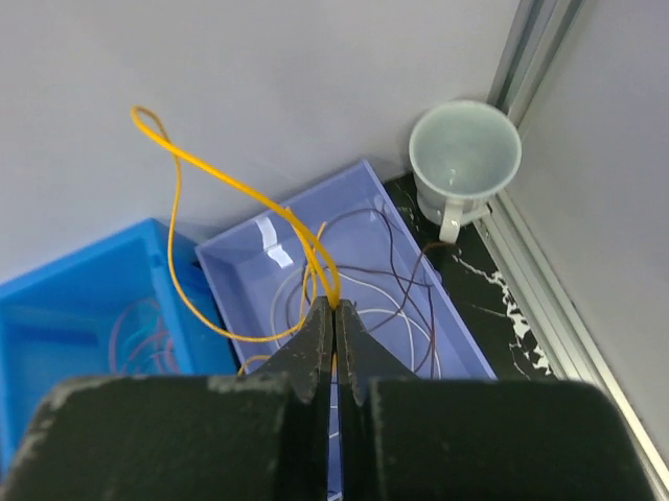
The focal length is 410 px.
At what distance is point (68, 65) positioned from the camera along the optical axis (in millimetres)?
185

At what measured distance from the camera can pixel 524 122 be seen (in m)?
0.336

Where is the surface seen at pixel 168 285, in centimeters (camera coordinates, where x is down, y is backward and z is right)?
(2.3, -30.4, -12.7)

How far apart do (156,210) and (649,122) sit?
0.330m

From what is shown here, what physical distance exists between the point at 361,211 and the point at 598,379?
0.258 meters

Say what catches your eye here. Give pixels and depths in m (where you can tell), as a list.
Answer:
- lilac bin (243, 273): 0.409 m
- yellow cable (231, 182)

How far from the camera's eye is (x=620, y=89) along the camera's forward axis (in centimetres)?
23.3

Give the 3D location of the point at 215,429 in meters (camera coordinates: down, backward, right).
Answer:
(0.013, -0.031, -0.009)

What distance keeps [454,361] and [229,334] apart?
0.194m

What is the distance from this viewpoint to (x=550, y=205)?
1.153ft

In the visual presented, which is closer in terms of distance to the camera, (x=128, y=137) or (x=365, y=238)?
(x=128, y=137)

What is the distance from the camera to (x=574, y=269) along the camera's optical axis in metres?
0.355

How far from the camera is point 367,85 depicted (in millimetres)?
278

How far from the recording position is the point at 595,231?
309mm

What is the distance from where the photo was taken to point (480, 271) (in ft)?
1.270

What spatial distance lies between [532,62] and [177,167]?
0.256 m

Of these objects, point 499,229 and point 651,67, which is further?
point 499,229

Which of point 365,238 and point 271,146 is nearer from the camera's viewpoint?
point 271,146
